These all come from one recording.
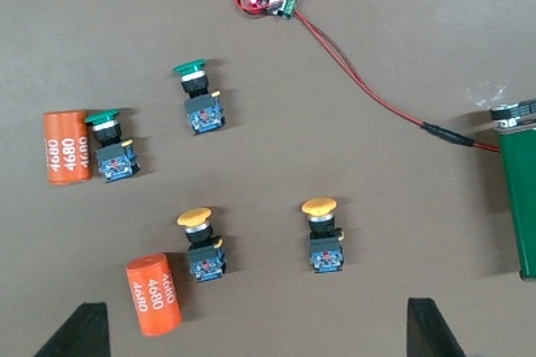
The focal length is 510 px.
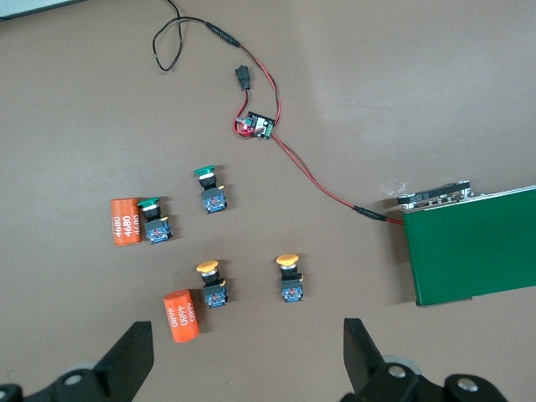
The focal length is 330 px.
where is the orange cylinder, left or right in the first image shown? left
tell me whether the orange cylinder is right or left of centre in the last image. left
